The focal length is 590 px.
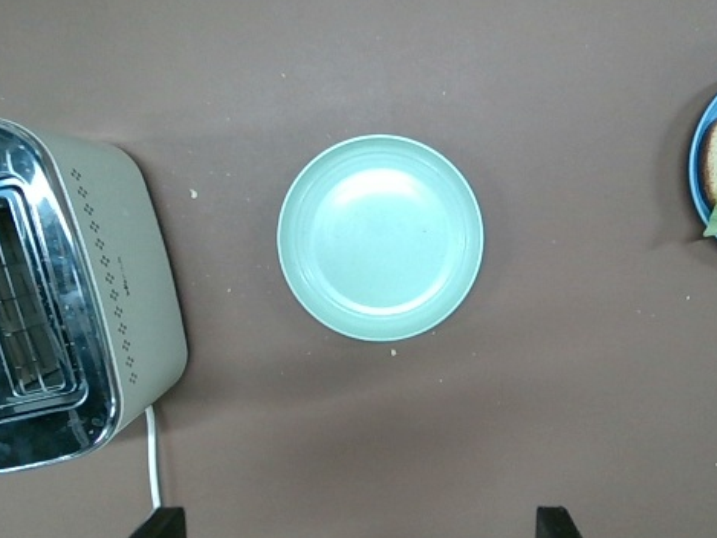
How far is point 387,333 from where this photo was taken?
0.591 meters

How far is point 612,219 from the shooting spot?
58.9 cm

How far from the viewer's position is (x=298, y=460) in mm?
625

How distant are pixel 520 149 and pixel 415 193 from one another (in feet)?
0.376

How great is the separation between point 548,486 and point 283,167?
17.22 inches

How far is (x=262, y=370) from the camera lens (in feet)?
2.019

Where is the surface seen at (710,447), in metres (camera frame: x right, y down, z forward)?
(0.384, 0.194, 0.610)

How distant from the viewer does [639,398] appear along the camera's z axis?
607 millimetres

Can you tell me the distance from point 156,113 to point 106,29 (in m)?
0.088

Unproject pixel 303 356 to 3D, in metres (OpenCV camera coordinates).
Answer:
(-0.056, 0.091, 0.613)

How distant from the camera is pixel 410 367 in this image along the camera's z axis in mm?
611

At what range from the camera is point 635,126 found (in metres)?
0.579

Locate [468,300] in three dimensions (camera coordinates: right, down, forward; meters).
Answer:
(0.113, 0.032, 0.602)

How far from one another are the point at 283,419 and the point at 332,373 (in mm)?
71

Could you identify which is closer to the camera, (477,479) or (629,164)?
(629,164)

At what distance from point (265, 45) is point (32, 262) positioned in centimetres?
29.6

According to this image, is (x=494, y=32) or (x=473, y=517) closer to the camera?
(x=494, y=32)

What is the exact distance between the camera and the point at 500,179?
1.929ft

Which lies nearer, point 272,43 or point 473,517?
point 272,43

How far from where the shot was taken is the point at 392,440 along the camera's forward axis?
61.9 centimetres

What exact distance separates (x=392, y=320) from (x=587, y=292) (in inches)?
8.07
